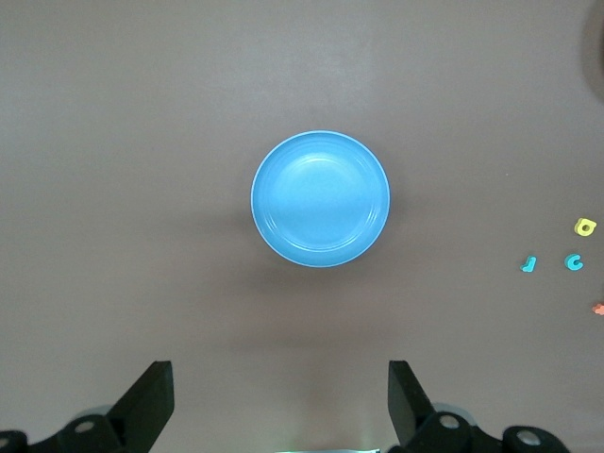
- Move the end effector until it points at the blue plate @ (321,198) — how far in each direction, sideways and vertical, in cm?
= right 3.4 / up 7.6
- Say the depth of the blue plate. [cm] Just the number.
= 53.7
